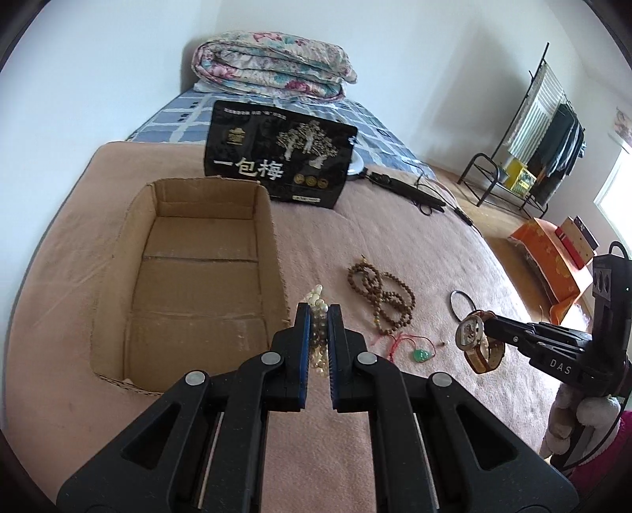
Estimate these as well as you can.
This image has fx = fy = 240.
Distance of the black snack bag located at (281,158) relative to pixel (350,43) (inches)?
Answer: 55.0
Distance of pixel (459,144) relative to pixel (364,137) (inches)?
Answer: 61.6
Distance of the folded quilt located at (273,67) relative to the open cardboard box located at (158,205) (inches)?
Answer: 35.4
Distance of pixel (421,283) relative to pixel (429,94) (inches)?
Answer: 69.6
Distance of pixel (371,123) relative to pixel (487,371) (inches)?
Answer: 47.0
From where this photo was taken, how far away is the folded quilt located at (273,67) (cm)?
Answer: 82.7
